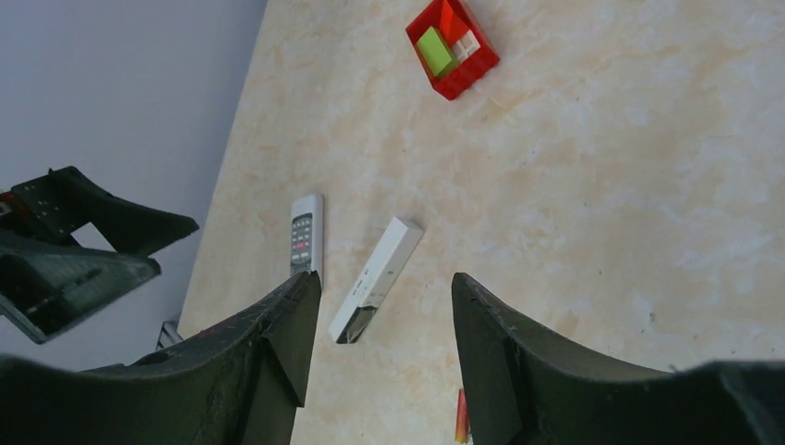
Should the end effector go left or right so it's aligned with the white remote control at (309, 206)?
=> left
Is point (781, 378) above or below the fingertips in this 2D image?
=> below
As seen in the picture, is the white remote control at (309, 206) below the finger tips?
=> no
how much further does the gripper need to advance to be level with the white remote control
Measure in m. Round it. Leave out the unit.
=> 0.28
